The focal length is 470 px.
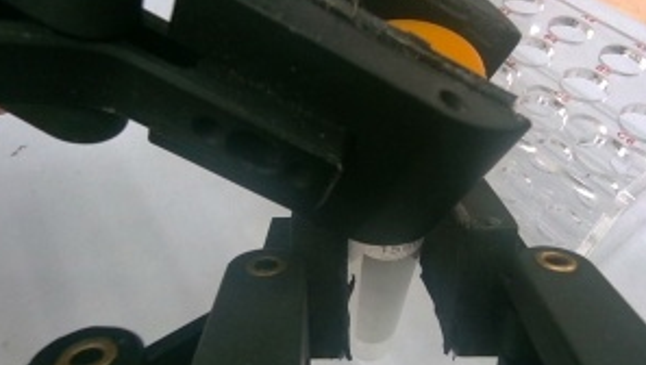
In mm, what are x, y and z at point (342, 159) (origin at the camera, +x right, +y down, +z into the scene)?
(3, -3, 72)

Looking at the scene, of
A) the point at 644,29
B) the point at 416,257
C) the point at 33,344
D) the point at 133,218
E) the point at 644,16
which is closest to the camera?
the point at 416,257

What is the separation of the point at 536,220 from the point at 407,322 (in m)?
0.062

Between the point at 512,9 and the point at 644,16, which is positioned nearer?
the point at 512,9

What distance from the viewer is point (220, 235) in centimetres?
21.0

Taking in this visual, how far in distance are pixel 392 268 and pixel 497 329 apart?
2.3 cm

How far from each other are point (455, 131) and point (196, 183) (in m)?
0.182

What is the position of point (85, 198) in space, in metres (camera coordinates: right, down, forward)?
(-0.110, 0.008, 0.226)

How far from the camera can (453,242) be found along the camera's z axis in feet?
0.265

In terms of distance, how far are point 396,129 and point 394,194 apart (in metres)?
0.013

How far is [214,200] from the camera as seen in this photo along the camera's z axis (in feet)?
0.729

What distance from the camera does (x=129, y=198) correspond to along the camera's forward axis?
22.5 centimetres

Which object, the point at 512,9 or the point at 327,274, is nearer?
the point at 327,274

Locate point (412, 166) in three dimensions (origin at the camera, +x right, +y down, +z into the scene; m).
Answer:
(0.014, -0.002, 0.072)

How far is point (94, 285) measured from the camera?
19.7 centimetres

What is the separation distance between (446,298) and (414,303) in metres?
0.107

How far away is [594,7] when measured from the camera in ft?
1.044

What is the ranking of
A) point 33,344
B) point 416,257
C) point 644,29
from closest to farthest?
point 416,257
point 33,344
point 644,29

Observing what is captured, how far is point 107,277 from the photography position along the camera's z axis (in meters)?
0.199

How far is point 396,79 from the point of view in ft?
0.216

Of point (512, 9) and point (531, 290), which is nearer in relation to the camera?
point (531, 290)

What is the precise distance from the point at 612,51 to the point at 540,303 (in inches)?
5.91

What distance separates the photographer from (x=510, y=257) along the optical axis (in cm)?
7.8
